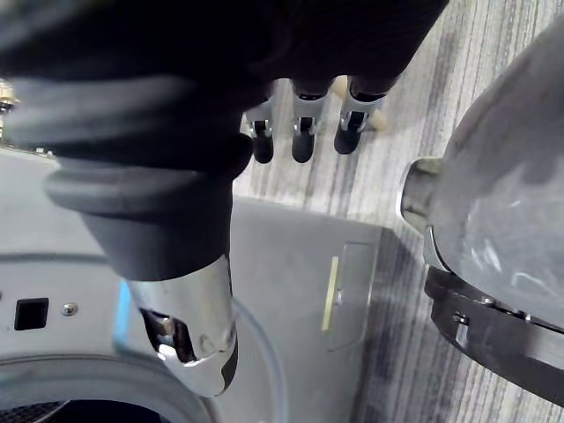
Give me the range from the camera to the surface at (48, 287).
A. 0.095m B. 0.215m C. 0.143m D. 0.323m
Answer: C. 0.143m
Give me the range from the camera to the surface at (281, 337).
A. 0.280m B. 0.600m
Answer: A. 0.280m
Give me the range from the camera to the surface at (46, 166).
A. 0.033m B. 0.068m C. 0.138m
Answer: C. 0.138m
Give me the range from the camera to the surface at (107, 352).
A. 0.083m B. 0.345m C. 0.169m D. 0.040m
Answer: C. 0.169m
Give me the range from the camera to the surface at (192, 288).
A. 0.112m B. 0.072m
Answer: B. 0.072m
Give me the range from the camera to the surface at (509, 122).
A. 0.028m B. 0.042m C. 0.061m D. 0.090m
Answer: D. 0.090m
